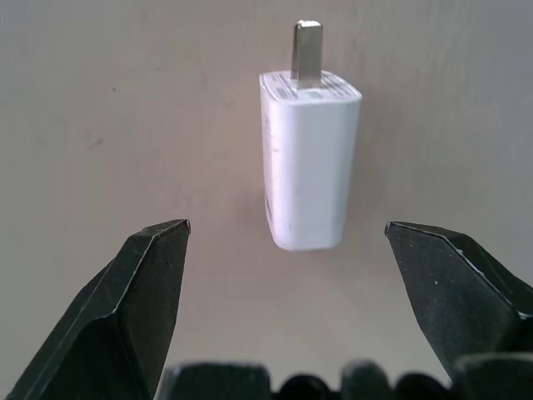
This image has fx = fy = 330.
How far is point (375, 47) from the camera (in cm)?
11.5
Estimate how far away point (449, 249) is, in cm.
7.5
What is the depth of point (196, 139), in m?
0.128
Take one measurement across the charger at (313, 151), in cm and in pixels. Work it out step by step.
Physical size ≈ 7.4 cm
Edge pixels: (307, 20), (318, 249)
Size in the image = √((318 − 307)² + (249 − 20)²) = 229 px
